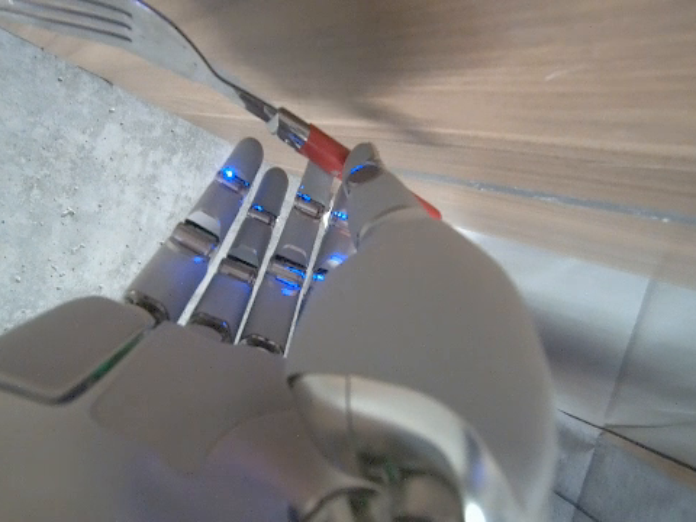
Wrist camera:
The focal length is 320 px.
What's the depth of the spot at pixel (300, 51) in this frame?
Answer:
approximately 13.8 cm
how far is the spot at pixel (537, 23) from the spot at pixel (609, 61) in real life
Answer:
approximately 2.3 cm
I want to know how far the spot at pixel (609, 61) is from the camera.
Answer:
approximately 9.6 cm
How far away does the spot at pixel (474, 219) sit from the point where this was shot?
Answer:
approximately 40.4 cm
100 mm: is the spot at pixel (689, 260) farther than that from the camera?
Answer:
yep
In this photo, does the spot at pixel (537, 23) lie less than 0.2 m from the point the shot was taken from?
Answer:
yep
